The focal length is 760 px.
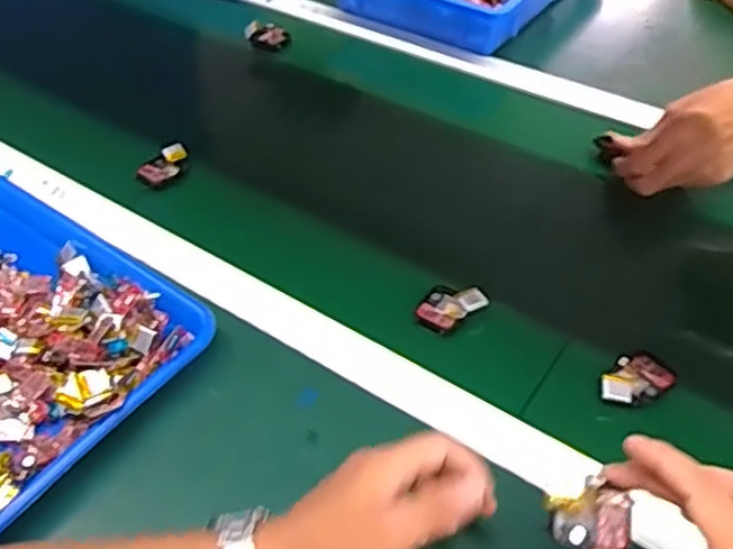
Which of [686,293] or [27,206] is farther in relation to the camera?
[686,293]

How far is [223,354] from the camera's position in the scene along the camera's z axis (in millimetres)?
570

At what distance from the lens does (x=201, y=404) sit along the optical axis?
21.91 inches

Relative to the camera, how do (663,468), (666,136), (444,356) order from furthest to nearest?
1. (666,136)
2. (444,356)
3. (663,468)

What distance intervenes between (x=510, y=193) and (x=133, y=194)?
4.018ft

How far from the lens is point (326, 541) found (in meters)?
0.399

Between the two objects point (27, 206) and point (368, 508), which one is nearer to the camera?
point (368, 508)

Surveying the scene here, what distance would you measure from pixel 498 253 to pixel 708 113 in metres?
1.196

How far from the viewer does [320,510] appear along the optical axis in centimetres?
41.1

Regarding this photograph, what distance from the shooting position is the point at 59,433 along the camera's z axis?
527 mm

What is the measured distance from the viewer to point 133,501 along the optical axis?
1.723ft

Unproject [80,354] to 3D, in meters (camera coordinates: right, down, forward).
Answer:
(-0.210, 0.059, 0.540)

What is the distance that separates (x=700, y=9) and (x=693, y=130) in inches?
16.10

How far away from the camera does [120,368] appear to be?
551 millimetres

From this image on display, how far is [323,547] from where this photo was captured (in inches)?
15.67

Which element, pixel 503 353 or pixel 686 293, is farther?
pixel 686 293

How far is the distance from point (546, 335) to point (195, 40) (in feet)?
6.172

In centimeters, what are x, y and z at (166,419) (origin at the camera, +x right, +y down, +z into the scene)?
(-14.5, 10.6, 54.1)

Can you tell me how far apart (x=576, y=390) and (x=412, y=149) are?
1.278 metres

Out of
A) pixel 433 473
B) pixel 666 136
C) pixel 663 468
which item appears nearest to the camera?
pixel 663 468

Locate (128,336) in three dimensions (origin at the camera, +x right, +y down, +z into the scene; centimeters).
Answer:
(-18.1, 4.7, 56.5)

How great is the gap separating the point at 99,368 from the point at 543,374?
1.090 feet

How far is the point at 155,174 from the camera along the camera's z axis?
0.723 meters
